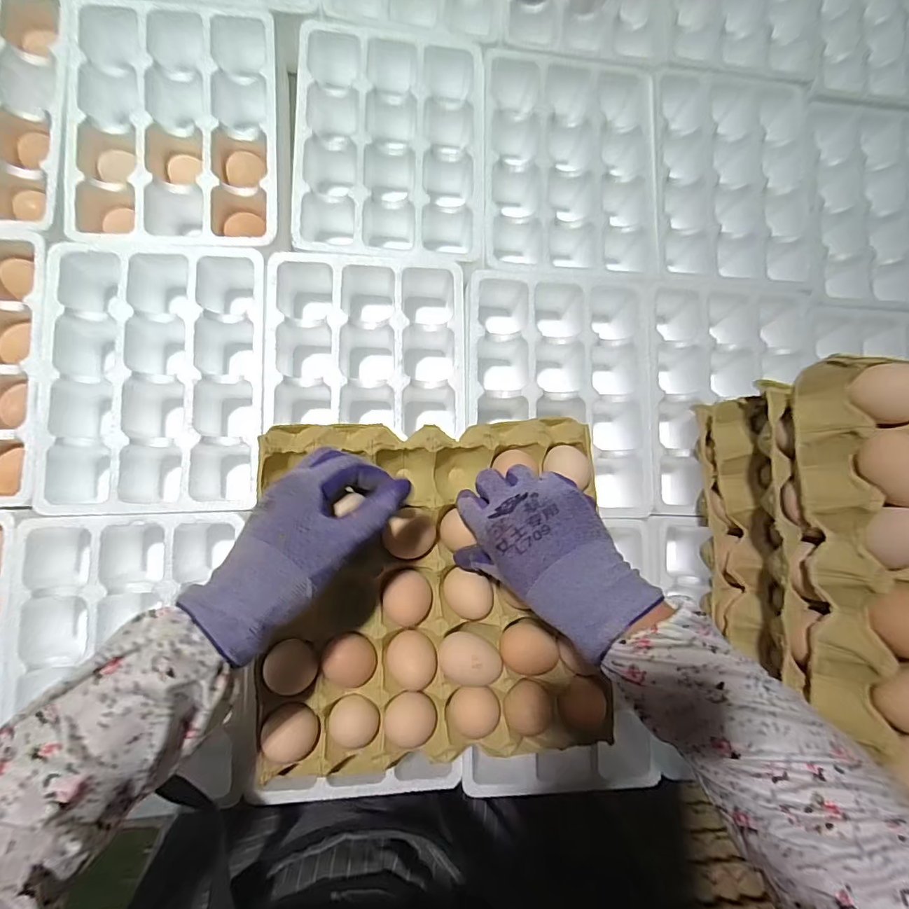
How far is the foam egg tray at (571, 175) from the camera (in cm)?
51.6
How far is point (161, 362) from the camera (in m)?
0.420
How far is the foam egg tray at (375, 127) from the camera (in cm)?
50.0
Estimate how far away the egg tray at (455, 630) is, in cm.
39.7
